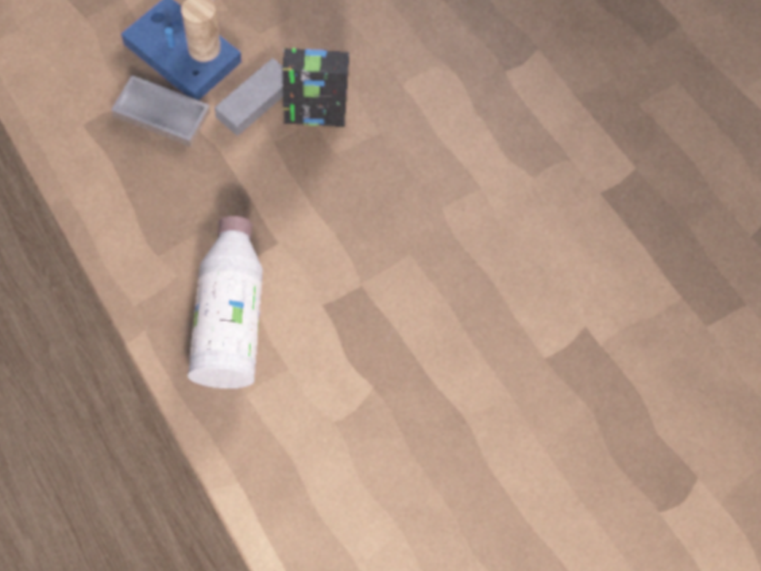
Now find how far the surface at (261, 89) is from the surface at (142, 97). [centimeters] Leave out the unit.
11.7

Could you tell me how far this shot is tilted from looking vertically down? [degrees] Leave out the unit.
22

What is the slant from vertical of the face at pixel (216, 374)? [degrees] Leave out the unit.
1

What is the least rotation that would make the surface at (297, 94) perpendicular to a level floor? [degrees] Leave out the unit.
0

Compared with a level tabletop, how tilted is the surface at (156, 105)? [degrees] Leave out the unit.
0

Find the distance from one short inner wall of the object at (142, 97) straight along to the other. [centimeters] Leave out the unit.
7.7

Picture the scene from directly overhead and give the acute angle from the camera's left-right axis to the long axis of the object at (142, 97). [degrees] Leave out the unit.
22

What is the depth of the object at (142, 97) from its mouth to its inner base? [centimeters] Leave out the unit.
0.9

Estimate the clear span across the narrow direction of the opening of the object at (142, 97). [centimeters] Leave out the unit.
3.6

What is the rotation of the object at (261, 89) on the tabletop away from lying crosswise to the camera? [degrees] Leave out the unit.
48

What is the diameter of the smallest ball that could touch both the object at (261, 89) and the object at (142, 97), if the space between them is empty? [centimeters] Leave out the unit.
0.7

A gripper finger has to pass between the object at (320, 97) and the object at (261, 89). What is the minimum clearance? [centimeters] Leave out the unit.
0.7

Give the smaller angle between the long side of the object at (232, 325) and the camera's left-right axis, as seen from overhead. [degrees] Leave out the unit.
88

